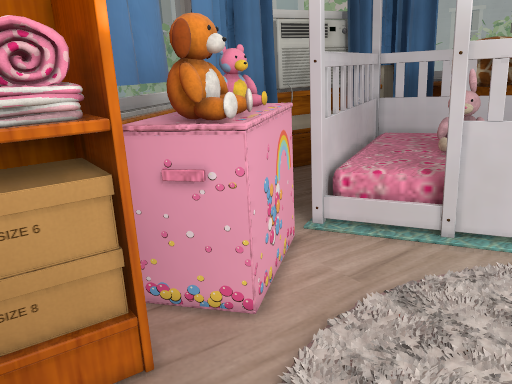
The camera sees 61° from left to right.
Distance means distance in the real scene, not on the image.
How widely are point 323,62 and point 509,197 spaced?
68.6 cm

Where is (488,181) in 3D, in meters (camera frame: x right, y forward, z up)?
(0.677, 1.271, 0.031)

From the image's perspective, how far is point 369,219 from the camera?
145.8 centimetres

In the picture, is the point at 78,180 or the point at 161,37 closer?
the point at 78,180

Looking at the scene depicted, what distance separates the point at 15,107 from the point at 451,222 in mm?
1201

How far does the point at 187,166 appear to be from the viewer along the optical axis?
3.112 ft

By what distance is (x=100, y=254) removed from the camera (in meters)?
0.755

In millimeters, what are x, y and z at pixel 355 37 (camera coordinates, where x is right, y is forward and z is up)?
(549, 2409, 853)

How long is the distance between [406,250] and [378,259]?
0.367 ft

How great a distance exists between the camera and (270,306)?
3.404 ft

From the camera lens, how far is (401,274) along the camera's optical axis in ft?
3.807

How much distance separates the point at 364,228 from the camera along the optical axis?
4.817 feet

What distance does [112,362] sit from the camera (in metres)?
0.792

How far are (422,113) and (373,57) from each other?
1.247 ft

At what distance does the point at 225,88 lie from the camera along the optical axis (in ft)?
3.379

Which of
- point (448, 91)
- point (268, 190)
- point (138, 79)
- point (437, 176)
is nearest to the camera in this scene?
point (268, 190)

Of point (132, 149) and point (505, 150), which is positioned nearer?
point (132, 149)

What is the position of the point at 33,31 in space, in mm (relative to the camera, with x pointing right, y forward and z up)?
(-333, 652, 240)

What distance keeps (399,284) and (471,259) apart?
0.272 m

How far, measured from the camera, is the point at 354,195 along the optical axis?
1.500m

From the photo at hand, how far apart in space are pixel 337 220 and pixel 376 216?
15.7cm

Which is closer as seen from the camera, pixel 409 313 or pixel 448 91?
pixel 409 313

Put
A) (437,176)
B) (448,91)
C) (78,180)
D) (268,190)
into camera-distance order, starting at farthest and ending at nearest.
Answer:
(448,91) > (437,176) > (268,190) > (78,180)
